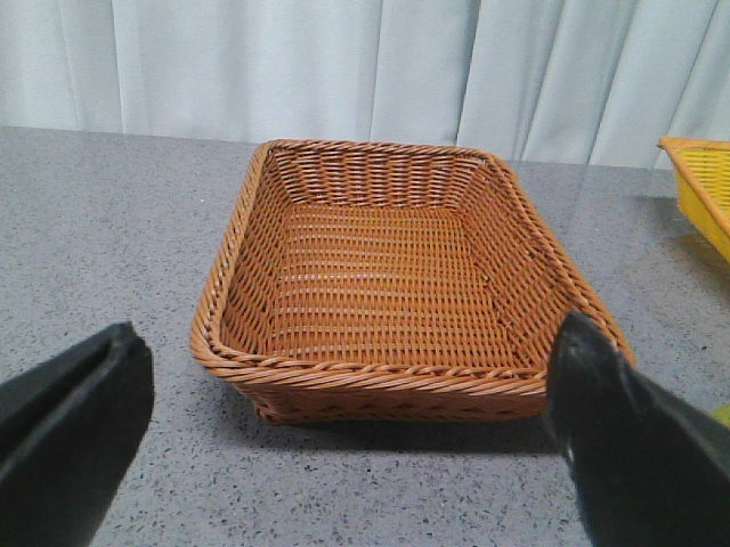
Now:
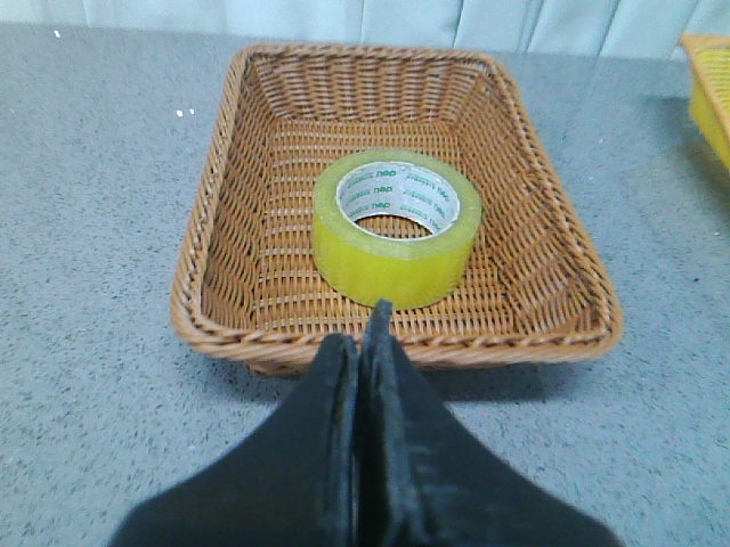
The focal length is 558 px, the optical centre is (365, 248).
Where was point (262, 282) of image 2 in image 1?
[276, 336]
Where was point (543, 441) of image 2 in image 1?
[565, 494]
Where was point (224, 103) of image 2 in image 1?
[247, 181]
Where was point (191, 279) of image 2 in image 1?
[211, 314]
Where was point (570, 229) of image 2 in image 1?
[575, 284]
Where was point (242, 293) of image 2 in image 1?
[256, 342]
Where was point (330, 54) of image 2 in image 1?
[343, 148]
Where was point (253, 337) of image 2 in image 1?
[270, 362]
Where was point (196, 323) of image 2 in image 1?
[215, 349]
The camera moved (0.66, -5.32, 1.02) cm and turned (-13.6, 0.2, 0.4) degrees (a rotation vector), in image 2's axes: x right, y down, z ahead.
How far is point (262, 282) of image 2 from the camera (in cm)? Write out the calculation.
Same point in image 1: (276, 336)
Lens distortion: small
With the camera's turn undone = (276, 336) rotated by (13.6, -0.2, -0.4) degrees = (275, 203)
Shift in y = 203 − 282 = -79 px
Pixels from centre = 203 − 248 = -45 px
Depth = (focal length × move down − pixels from centre × move ahead) / shift = (558 × (-5.32) − (-45) × 1.02) / (-79) = (-2968.56 − (-45.9)) / (-79) = -2922.66 / (-79) = 37.0 cm
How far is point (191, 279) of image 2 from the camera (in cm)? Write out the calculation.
Same point in image 1: (211, 314)
Lens distortion: small
With the camera's turn undone = (211, 314) rotated by (13.6, -0.2, -0.4) degrees = (209, 182)
Shift in y = 182 − 279 = -97 px
Pixels from centre = 182 − 248 = -66 px
Depth = (focal length × move down − pixels from centre × move ahead) / shift = (558 × (-5.32) − (-66) × 1.02) / (-97) = (-2968.56 − (-67.32)) / (-97) = -2901.24 / (-97) = 29.9 cm
